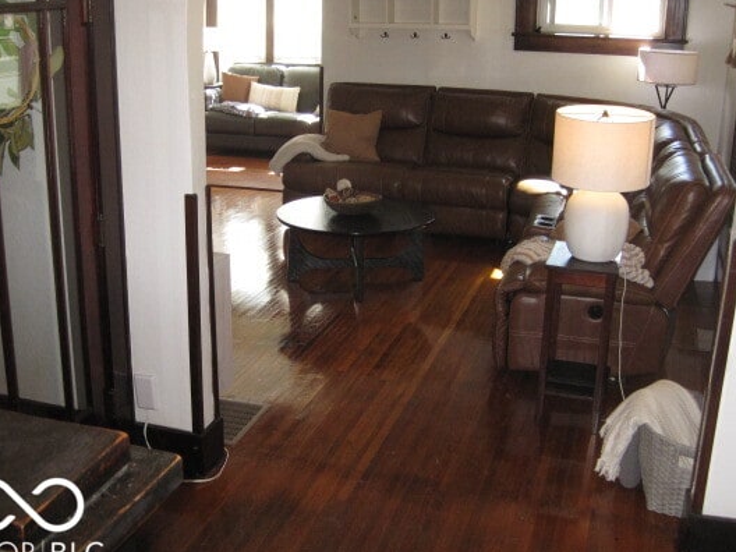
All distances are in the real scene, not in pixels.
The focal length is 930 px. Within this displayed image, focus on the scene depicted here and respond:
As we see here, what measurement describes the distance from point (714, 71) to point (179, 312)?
5.12 meters

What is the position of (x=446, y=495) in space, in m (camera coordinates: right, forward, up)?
(0.29, 3.49, -0.82)

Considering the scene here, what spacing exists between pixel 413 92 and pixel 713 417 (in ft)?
15.9

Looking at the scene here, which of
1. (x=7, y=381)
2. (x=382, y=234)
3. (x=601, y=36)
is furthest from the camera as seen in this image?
(x=601, y=36)

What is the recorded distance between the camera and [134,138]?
10.7ft

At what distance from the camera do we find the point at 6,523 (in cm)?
75

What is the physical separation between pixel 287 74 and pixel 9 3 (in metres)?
7.73

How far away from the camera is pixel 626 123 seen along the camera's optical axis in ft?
12.1

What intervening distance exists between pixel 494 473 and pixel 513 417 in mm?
534

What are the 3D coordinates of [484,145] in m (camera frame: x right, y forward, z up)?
(0.89, 7.14, 1.00)

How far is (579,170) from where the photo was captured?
149 inches

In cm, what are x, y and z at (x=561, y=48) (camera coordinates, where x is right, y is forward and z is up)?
(151, 728, 178)

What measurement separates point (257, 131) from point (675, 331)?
5616mm

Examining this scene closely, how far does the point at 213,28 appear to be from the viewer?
10.7 m

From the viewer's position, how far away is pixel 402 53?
7723 mm

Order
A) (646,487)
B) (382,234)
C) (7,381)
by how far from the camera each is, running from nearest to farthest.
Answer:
(7,381)
(646,487)
(382,234)

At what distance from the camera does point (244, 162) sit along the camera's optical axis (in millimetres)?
9563

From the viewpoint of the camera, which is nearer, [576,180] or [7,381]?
[7,381]

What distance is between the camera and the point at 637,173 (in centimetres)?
377

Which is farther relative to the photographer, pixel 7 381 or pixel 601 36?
pixel 601 36

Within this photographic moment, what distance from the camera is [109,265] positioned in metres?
3.37

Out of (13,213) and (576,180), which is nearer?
(13,213)

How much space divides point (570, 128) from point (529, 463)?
4.46 ft
